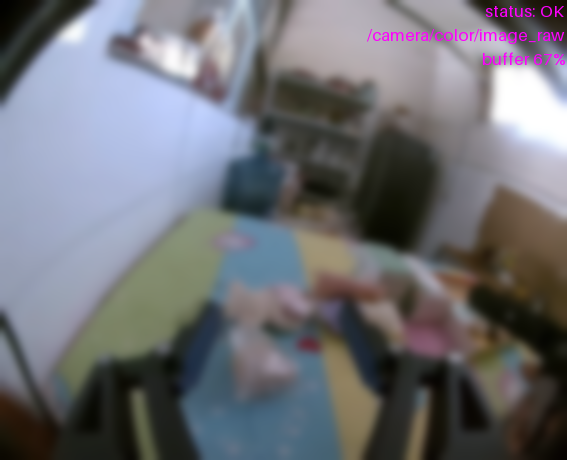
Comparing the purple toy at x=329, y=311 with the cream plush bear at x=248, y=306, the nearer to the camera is the cream plush bear.
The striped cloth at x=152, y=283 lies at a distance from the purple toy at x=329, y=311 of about 217 mm.
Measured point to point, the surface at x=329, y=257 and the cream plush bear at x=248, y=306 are 245 mm apart.
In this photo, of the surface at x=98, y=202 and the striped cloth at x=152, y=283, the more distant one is the striped cloth at x=152, y=283.
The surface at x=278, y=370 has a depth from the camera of 144 mm.
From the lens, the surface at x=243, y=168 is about 926 mm away.
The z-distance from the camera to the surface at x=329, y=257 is 408 mm.
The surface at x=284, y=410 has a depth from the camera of 141 mm.
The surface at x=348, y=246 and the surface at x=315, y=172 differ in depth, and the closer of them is the surface at x=348, y=246.
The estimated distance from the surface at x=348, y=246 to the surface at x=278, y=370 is 393 mm.
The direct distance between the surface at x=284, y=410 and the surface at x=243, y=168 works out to 942 mm.
